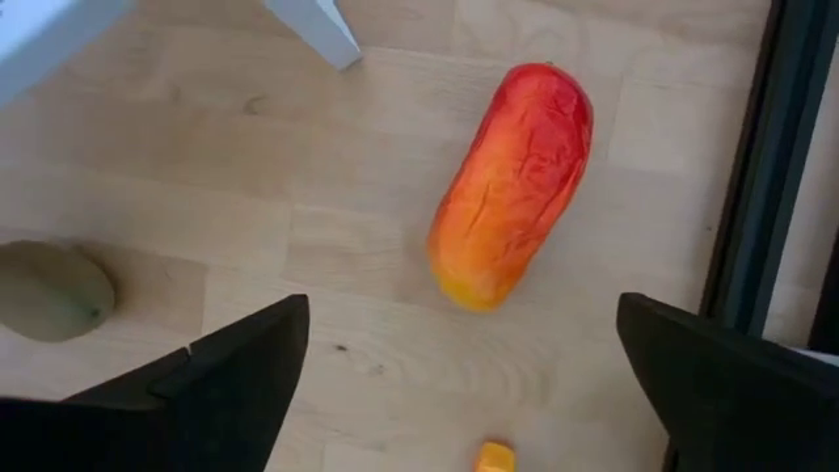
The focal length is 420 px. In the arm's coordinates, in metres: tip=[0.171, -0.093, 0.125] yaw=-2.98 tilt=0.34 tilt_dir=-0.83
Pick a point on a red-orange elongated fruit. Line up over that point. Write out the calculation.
Red-orange elongated fruit: at (517, 178)
Going straight down, the gripper lands at: (481, 263)
Gap right in the image ≈ 0.015 m
Gap up in the image ≈ 0.038 m
Image right, in the arm's axes = (cos(yaw), sin(yaw)) = (cos(-2.98), sin(-2.98)) = (-0.987, -0.161)
Image up, in the arm's axes = (-sin(yaw), cos(yaw)) = (0.161, -0.987)
Move = gap right · image right + gap up · image up = 0.015 · (-0.987, -0.161) + 0.038 · (0.161, -0.987) = (-0.009, -0.040) m
Target = tip + move = (0.171, -0.093) + (-0.009, -0.040) = (0.162, -0.133) m
Length of the move = √((-0.009)² + (-0.040)²) = 0.041 m
Already lined up (within 0.02 m)? 0.041 ≥ 0.02, so no
